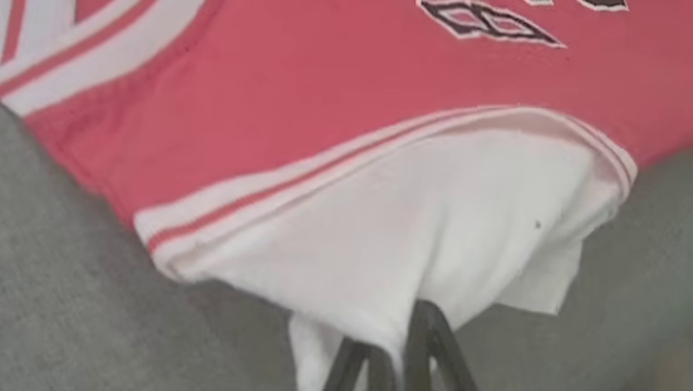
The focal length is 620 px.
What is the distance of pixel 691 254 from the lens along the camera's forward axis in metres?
0.31

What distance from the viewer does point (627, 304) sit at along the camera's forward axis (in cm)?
27.8

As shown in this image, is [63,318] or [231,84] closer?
[63,318]

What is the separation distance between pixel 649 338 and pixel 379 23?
19.9 cm

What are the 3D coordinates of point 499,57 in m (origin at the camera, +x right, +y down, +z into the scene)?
(0.061, -0.055, 0.249)

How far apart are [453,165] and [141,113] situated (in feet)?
0.32

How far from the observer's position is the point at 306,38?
8.67 inches

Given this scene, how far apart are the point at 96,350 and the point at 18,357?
18 millimetres

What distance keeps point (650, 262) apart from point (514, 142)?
0.606ft

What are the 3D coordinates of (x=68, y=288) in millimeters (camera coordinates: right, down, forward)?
(-75, 25, 170)

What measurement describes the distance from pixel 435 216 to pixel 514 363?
0.14 metres

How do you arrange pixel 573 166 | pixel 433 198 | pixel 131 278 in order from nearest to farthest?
pixel 433 198
pixel 573 166
pixel 131 278

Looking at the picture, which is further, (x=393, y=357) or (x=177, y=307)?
(x=177, y=307)

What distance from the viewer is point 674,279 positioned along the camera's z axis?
0.993 feet

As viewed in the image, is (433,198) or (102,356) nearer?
(433,198)

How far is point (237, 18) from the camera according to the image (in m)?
0.21

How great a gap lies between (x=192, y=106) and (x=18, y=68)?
0.157 feet

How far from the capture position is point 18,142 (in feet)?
0.58

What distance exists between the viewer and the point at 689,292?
12.26 inches

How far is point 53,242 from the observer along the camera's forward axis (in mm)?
172

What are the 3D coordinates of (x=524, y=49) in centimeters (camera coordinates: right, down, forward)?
(7.5, -6.1, 26.0)

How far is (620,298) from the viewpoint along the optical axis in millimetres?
275

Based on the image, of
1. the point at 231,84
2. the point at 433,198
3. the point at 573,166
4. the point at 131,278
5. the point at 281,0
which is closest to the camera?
the point at 433,198
